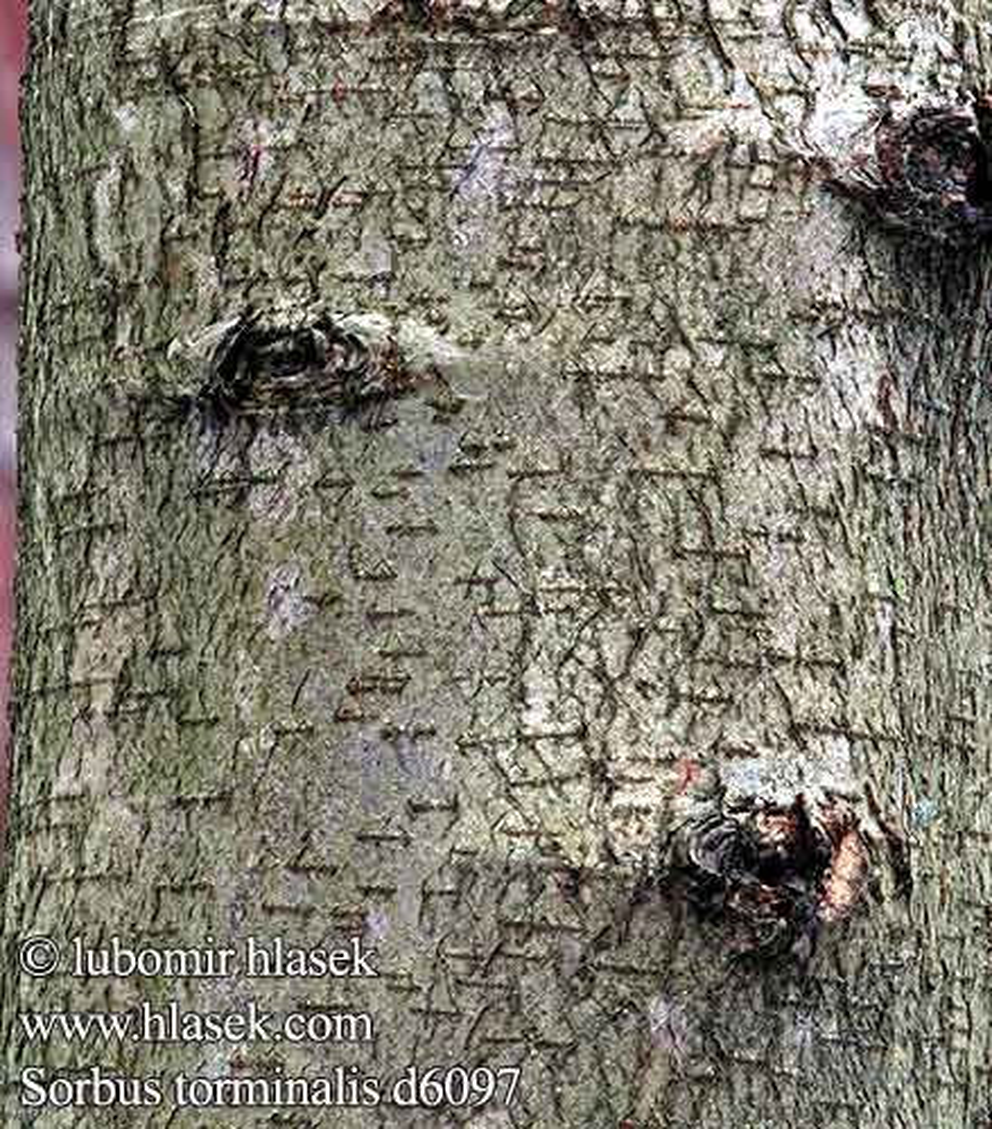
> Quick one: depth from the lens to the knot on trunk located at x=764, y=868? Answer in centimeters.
Roughly 100.0 cm.
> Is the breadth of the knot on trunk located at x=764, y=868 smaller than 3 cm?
No.
